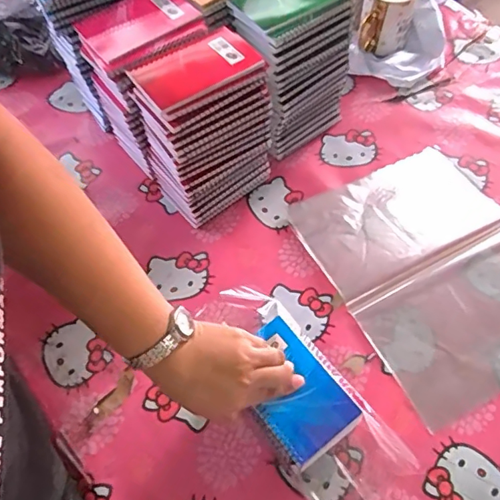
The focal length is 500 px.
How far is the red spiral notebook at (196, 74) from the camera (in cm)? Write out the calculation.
Opposite edges: (148, 98), (253, 47)
Physical size: about 13.2 cm
Size in pixels = sqrt((253 - 148)^2 + (98 - 47)^2) = 117 px
Depth = focal length * physical size / size in pixels = 500 * 13.2 / 117 = 56.4 cm
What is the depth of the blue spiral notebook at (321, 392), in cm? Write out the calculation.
Opposite edges: (257, 331), (341, 439)
Physical size: about 14.0 cm
Size in pixels = sqrt((341 - 257)^2 + (439 - 331)^2) = 137 px
Depth = focal length * physical size / size in pixels = 500 * 14.0 / 137 = 51.1 cm
